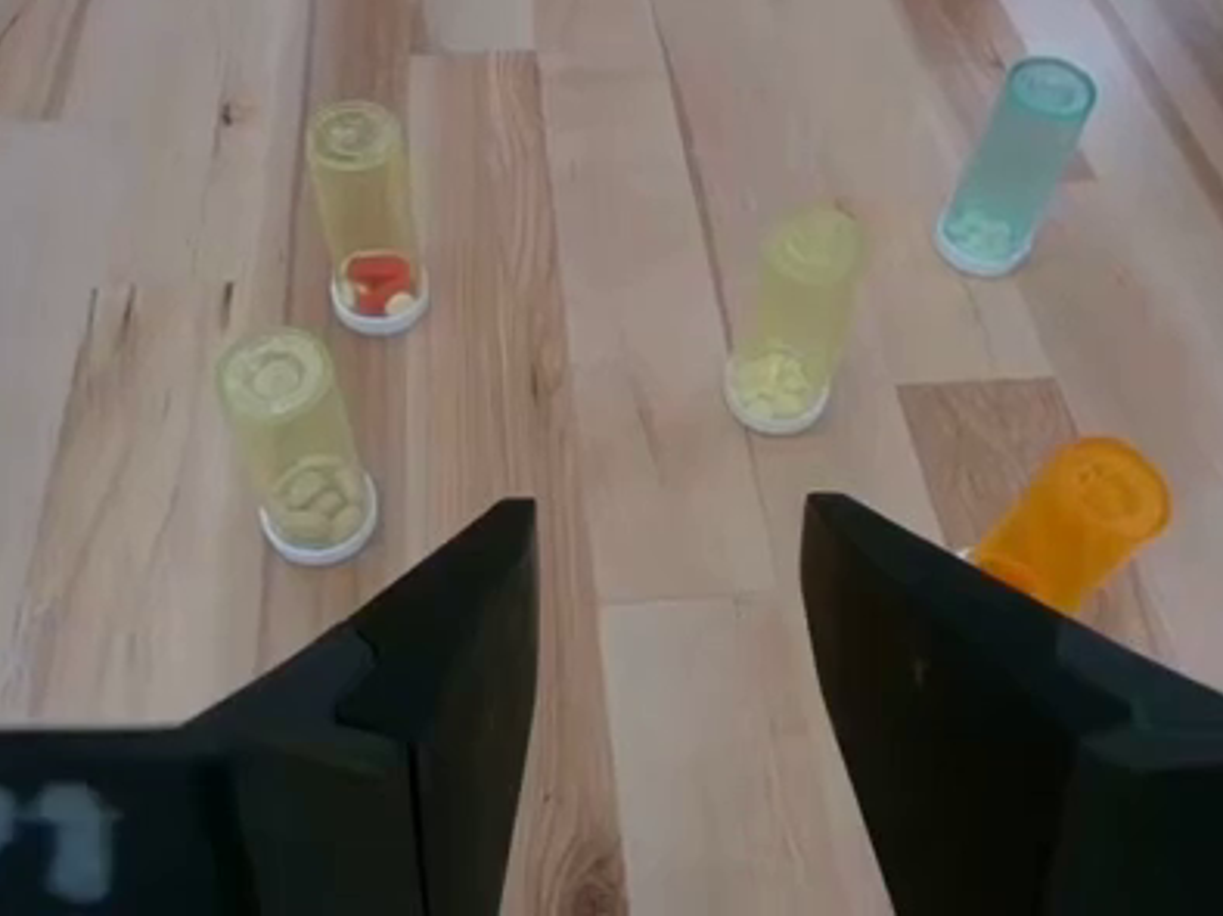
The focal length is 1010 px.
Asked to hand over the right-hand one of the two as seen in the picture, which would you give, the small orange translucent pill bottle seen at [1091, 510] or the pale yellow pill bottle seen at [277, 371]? the small orange translucent pill bottle
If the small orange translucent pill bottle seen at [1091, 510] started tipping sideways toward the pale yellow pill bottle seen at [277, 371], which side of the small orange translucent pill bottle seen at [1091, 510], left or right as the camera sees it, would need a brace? left
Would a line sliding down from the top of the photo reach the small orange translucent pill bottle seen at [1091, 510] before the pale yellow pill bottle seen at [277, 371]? no
